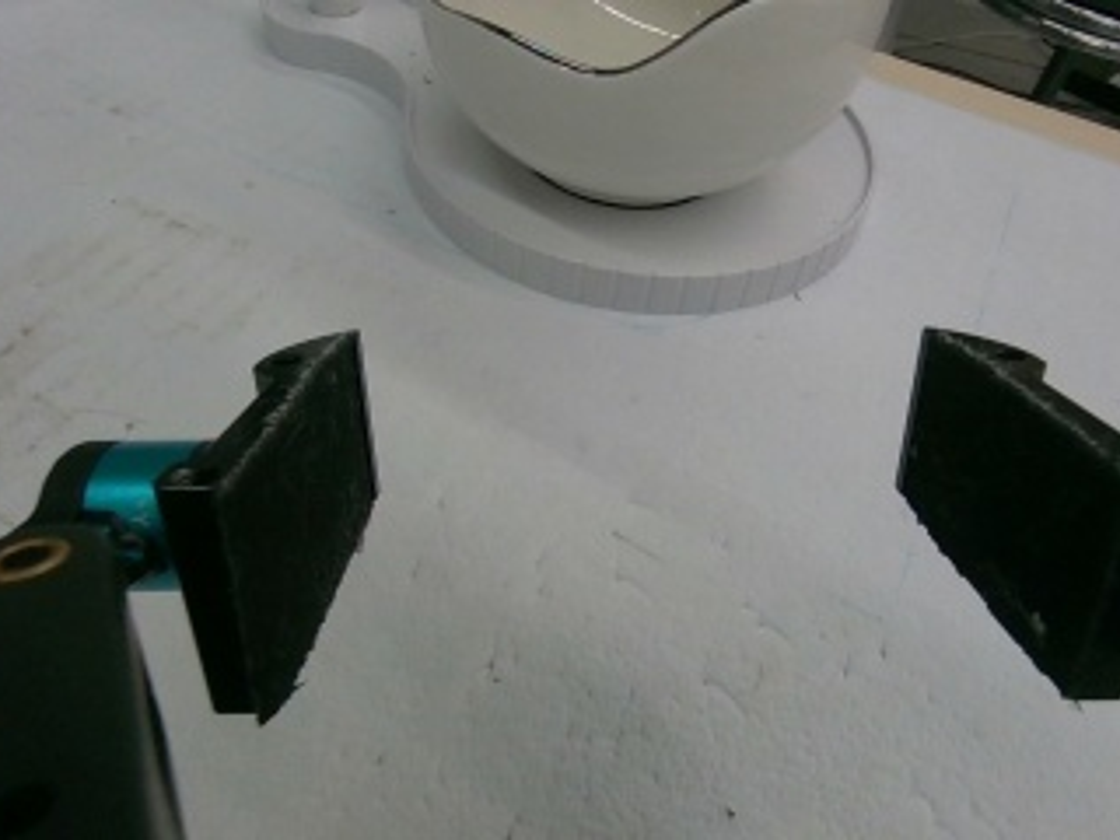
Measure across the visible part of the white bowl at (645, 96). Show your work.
Actual size ≈ 10.5 cm
Edges: (460, 103), (841, 103)
Size in pixels = 841 - 460 = 381 px
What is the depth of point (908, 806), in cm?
15.0
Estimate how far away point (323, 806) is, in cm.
14.1
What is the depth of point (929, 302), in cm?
24.4
